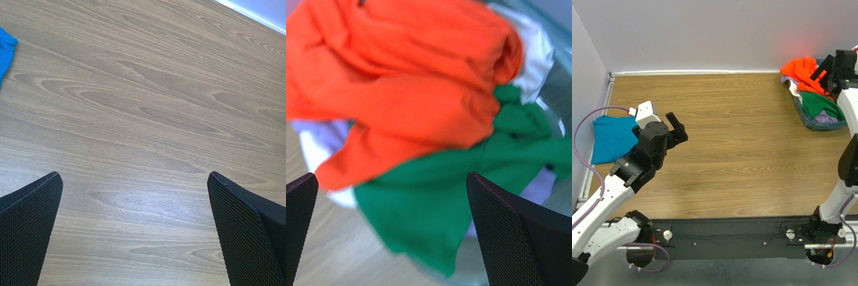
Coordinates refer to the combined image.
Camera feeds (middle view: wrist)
Question: Which one is the hand closer to, the orange t-shirt at column 401, row 77 or the green t-shirt at column 425, row 202?
Answer: The green t-shirt.

